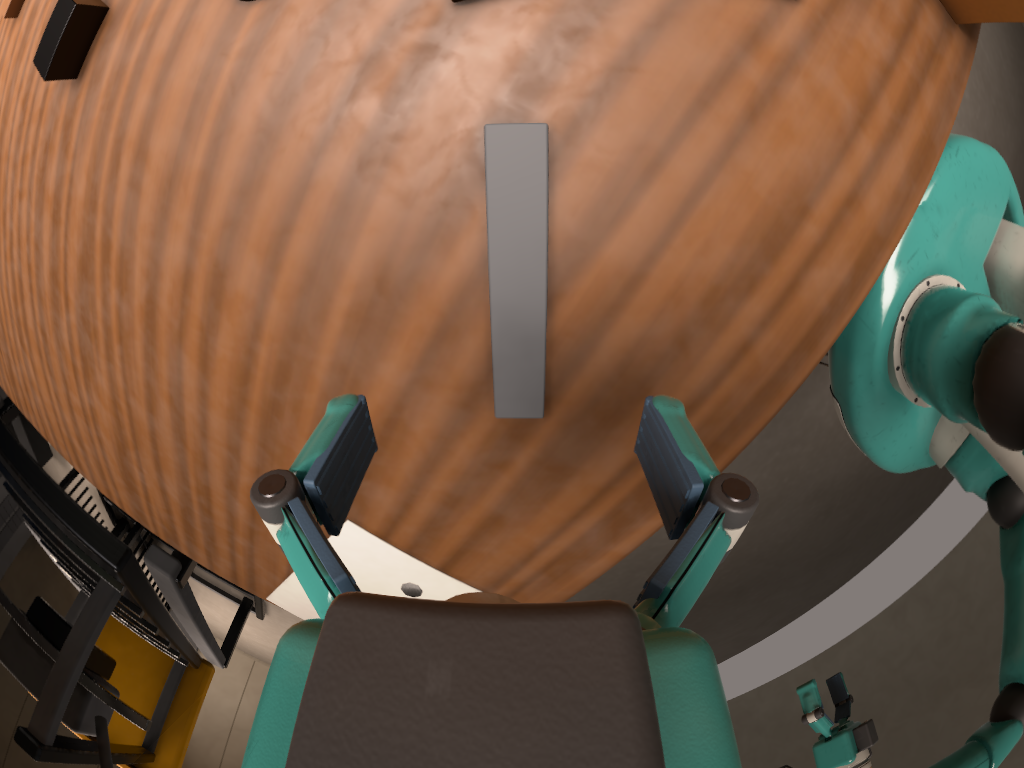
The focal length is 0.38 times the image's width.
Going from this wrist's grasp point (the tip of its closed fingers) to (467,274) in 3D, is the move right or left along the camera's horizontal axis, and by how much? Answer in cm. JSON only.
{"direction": "left", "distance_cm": 2.8}

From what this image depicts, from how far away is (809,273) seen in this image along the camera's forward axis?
0.245m

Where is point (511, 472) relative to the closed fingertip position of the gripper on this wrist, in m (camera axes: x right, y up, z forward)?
(0.002, -0.069, 0.221)

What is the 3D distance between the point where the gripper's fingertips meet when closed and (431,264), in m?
0.167

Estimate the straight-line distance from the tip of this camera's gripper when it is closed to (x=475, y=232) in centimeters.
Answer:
16.2

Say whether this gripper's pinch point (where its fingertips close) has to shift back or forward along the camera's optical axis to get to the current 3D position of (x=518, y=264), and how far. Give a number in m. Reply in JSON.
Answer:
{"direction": "forward", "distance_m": 0.115}

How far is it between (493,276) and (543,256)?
36 mm

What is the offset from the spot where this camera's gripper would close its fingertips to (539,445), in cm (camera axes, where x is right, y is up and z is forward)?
(2.7, -4.0, 20.3)

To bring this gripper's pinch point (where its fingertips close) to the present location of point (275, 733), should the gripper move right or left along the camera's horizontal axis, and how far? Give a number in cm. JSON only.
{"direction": "left", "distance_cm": 2.9}

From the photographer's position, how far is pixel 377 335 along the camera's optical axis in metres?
0.289

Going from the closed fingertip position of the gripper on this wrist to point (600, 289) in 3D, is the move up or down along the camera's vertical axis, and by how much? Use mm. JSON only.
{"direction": "up", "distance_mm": 81}

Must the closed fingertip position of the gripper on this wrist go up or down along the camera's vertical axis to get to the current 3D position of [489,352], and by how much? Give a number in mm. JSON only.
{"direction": "up", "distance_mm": 38}

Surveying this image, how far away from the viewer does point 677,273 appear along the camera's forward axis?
10.08 inches

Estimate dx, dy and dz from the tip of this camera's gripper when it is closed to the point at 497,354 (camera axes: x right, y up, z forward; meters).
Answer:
(-0.008, 0.035, 0.150)

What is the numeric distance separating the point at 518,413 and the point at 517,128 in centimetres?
21.0

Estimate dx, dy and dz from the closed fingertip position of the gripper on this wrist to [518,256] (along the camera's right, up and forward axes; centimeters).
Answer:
(0.7, 9.8, 11.2)

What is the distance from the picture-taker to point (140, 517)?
494 millimetres

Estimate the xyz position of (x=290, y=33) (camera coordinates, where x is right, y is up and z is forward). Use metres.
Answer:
(-0.158, 0.250, 0.164)

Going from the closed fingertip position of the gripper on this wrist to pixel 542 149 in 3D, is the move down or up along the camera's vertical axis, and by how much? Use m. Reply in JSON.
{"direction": "up", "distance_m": 0.159}

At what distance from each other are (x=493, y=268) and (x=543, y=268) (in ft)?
0.109
